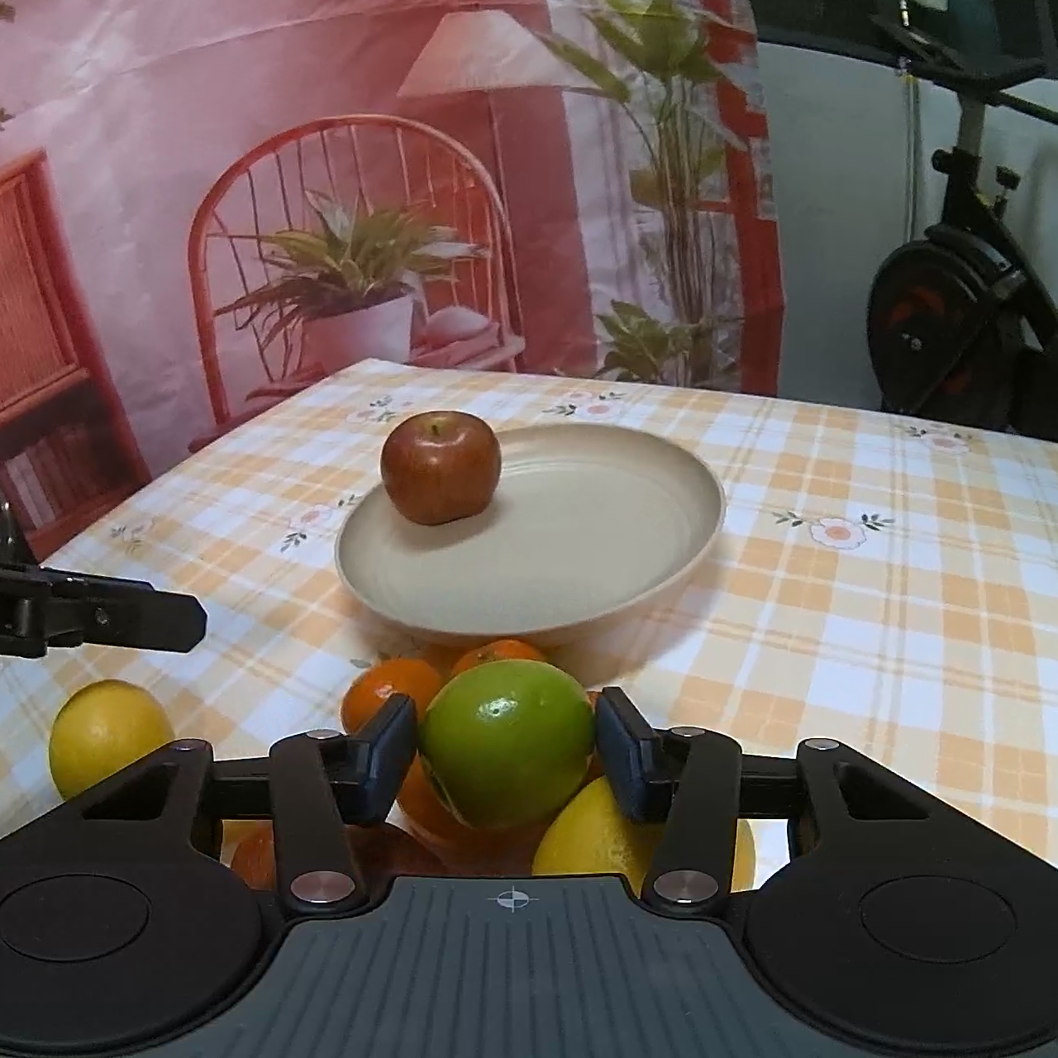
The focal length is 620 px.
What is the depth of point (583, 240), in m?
0.774
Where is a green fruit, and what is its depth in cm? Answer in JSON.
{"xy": [508, 731], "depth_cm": 12.5}
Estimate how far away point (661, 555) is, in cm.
29.1
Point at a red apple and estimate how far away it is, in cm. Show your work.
Position in the image: (440, 463)
Edges: (380, 468), (500, 468)
Size in the image = 500 - 380 = 120 px
Real size ~ 6.6 cm
Distance = focal length * real size / size in the image = 620 * 6.6 / 120 = 34.1 cm
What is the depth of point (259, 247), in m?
0.620
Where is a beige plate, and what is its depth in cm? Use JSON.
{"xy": [600, 518], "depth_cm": 32.6}
